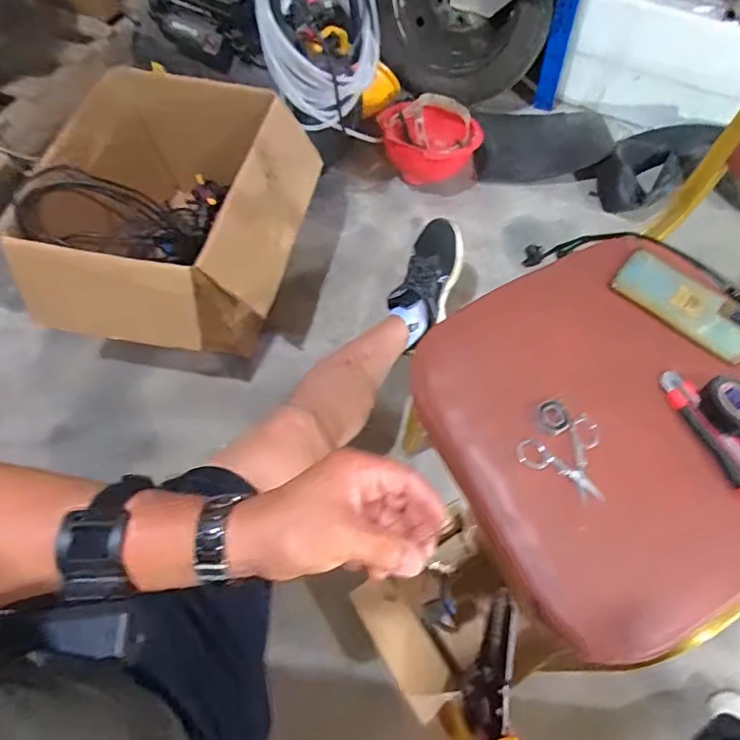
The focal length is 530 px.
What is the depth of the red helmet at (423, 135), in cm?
124.8
